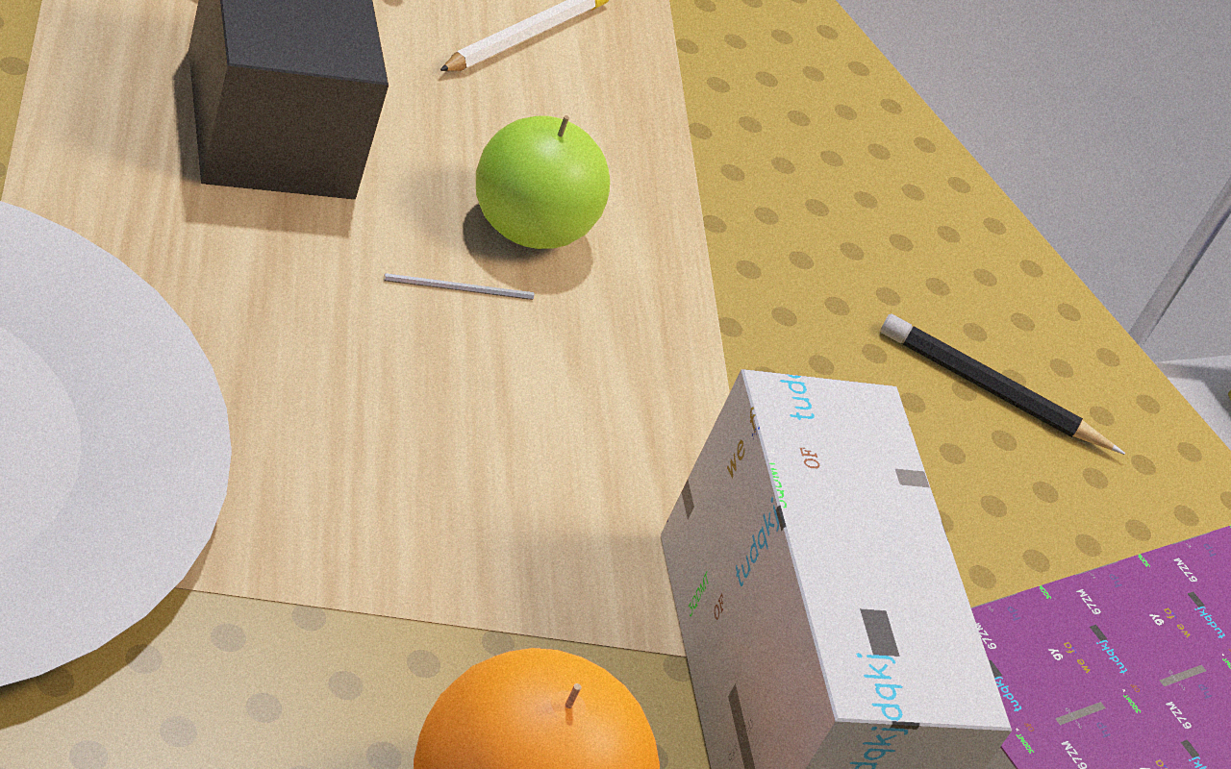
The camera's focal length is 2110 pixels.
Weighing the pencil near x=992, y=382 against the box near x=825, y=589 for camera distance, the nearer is the box.
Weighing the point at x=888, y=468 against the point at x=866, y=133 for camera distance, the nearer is the point at x=888, y=468.
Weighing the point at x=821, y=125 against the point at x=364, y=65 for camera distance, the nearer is the point at x=364, y=65.
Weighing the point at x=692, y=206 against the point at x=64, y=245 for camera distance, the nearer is the point at x=64, y=245.
